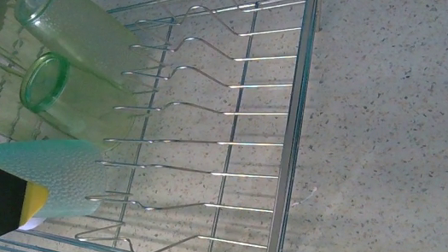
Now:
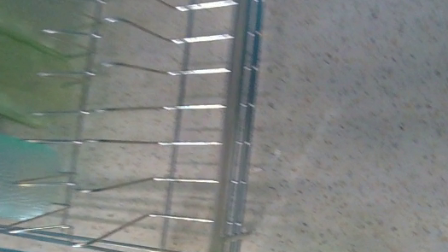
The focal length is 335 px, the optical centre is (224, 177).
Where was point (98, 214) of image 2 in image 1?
[145, 233]
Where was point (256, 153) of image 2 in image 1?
[295, 188]
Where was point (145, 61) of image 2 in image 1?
[199, 101]
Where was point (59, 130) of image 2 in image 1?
[115, 155]
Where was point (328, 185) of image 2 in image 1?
[360, 222]
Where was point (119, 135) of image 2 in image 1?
[170, 163]
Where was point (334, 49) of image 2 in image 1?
[370, 103]
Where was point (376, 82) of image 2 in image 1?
[408, 133]
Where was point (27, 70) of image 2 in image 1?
[101, 103]
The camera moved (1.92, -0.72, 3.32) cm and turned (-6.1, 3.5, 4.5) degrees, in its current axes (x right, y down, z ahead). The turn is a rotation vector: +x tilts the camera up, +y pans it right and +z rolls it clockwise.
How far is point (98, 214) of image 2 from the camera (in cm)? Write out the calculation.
Same point in image 1: (145, 233)
Lens distortion: small
Without the rotation = (145, 233) rotated by (6.1, -3.5, -4.5) degrees = (128, 204)
Parallax in x = 128 − 98 = 30 px
Pixels from centre = 128 − 224 = -96 px
Depth = (focal length × move right − pixels from centre × move ahead) / parallax = (335 × 1.92 − (-96) × 3.32) / 30 = (643.2 − (-318.72)) / 30 = 961.92 / 30 = 32.1 cm
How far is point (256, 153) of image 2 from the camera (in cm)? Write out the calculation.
Same point in image 1: (295, 188)
Lens distortion: small
Without the rotation = (295, 188) rotated by (6.1, -3.5, -4.5) degrees = (273, 148)
Parallax in x = 273 − 256 = 17 px
Pixels from centre = 273 − 224 = 49 px
Depth = (focal length × move right − pixels from centre × move ahead) / parallax = (335 × 1.92 − 49 × 3.32) / 17 = (643.2 − 162.68) / 17 = 480.52 / 17 = 28.3 cm
